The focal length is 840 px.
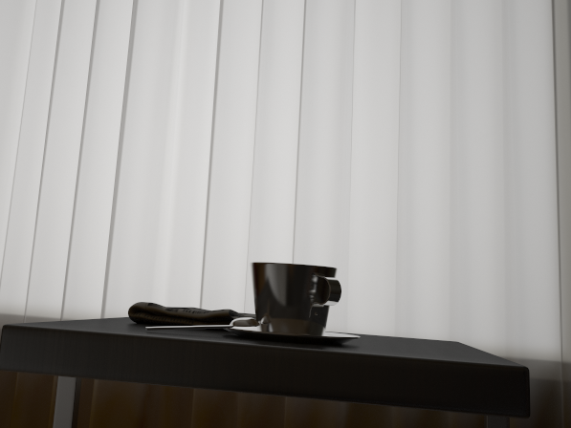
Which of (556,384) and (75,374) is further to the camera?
(556,384)

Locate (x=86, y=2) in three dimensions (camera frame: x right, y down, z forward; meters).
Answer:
(-0.52, -0.55, 2.13)

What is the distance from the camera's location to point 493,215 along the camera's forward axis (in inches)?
73.0

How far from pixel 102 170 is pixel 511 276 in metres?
0.97

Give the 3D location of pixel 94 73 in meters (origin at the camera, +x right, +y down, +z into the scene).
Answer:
(-0.48, -0.35, 2.06)

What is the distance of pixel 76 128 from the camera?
6.88 feet

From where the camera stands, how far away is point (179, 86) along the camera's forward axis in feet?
6.76

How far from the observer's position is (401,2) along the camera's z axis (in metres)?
1.90

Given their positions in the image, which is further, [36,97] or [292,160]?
[36,97]

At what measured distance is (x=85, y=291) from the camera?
2.03m

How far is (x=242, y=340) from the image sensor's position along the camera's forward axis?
87 centimetres

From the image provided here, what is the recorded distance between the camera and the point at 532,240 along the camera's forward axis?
183 centimetres

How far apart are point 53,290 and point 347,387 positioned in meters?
1.39

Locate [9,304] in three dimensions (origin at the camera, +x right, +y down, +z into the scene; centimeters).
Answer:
(-68, 22, 207)

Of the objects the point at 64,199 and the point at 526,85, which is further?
the point at 64,199

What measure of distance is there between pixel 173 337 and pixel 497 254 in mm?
1150

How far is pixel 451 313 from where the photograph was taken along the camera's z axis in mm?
1815

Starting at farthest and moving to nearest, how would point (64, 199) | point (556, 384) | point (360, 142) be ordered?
point (64, 199), point (360, 142), point (556, 384)

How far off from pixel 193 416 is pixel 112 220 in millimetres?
475

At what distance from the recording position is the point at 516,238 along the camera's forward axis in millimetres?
1794

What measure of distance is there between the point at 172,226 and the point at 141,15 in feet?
1.75

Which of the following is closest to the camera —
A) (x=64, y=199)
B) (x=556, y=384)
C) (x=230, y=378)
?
(x=230, y=378)

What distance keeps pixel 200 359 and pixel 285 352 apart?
0.08 metres
